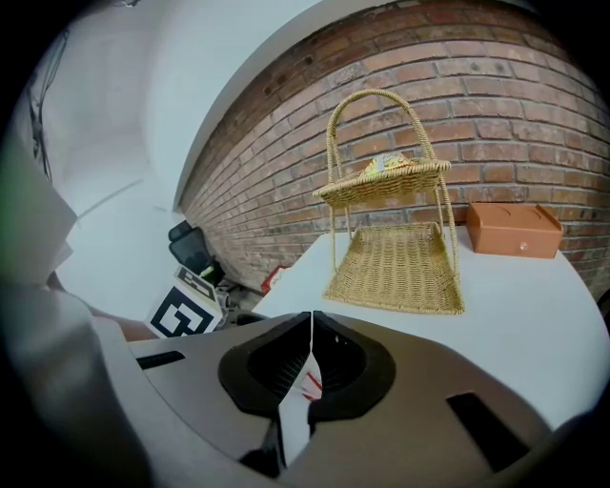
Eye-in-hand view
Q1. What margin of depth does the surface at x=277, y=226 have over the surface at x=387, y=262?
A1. 45.7 centimetres.

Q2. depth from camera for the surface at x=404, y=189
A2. 13.7 centimetres.

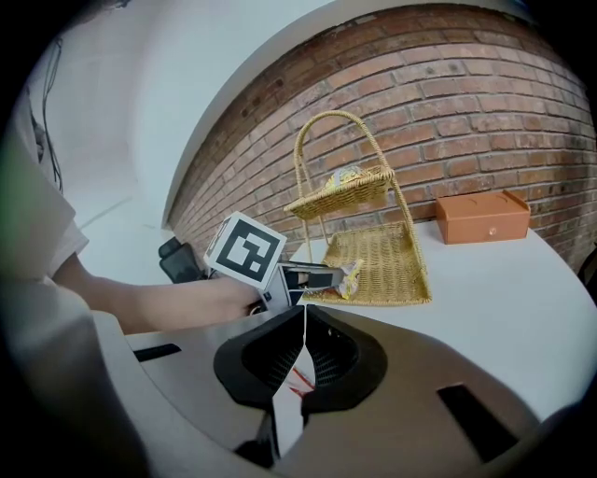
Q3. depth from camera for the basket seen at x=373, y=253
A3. 34.3 centimetres.

